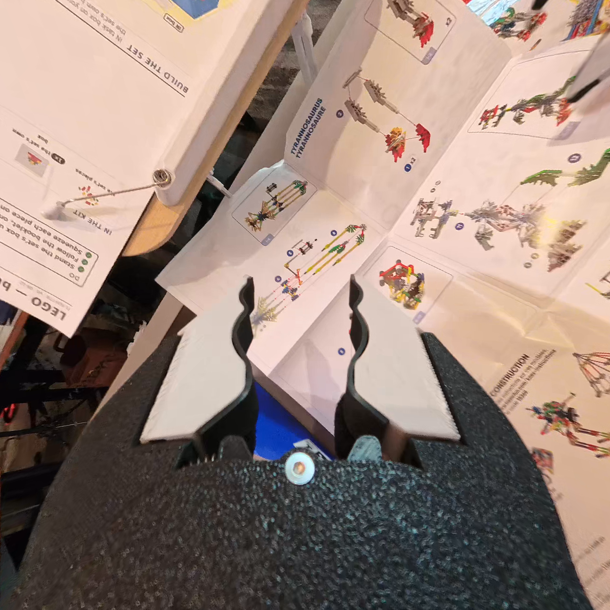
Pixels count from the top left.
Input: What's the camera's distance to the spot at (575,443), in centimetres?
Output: 16.7 cm
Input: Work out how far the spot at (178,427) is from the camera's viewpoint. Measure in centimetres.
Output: 6.3 cm
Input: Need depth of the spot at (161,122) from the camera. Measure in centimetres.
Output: 18.2 cm
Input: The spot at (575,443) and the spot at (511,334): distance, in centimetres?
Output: 7.6 cm
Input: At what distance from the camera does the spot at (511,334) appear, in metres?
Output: 0.197 m
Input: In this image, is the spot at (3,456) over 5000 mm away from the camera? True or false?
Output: False
